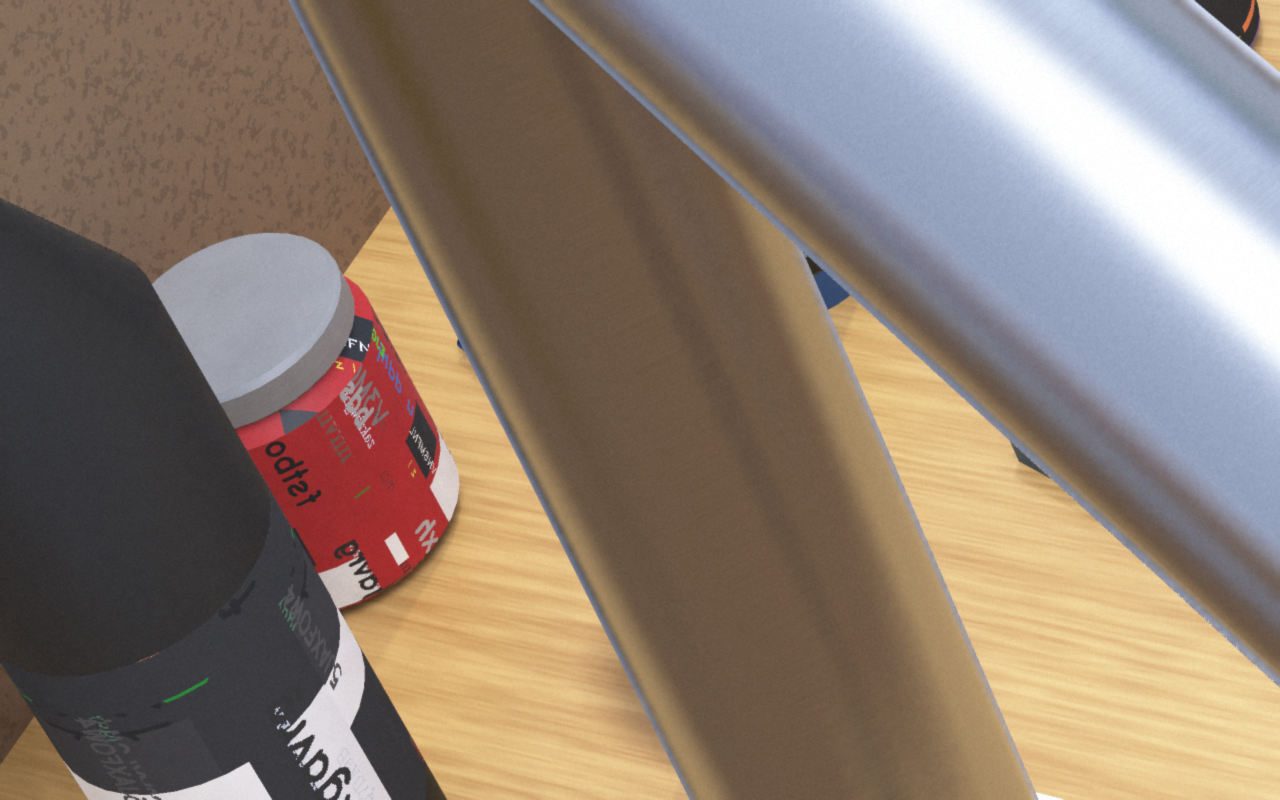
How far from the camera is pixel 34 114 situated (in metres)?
1.636

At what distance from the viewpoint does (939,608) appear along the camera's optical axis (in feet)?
3.506

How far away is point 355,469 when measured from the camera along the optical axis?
1.615 m

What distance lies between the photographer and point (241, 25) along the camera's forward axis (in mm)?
1713

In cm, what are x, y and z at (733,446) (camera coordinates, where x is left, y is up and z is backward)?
(-1.8, -0.9, -100.2)

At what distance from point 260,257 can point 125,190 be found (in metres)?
0.069

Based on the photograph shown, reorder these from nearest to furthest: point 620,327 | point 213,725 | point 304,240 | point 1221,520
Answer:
point 1221,520 → point 620,327 → point 213,725 → point 304,240

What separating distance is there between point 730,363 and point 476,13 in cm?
10.2

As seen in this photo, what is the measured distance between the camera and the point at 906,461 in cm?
160.8

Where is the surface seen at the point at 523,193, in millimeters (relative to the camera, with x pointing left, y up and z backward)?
(21, 37, -951)

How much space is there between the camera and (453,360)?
1.719m

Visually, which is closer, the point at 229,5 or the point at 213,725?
the point at 213,725

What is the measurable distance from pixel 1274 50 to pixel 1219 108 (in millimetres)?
937

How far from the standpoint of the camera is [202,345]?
1.608 m

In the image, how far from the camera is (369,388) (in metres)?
1.612

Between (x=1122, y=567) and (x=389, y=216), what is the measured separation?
34.9 centimetres

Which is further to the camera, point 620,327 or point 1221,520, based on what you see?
point 620,327

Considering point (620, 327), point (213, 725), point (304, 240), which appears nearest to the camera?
point (620, 327)

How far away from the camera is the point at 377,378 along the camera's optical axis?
1.616 meters

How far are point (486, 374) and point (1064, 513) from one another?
0.585 metres

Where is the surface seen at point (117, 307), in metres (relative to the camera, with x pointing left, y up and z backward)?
(0.137, 0.024, -1.390)

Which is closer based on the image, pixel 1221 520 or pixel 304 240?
pixel 1221 520

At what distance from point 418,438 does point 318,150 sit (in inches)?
6.06
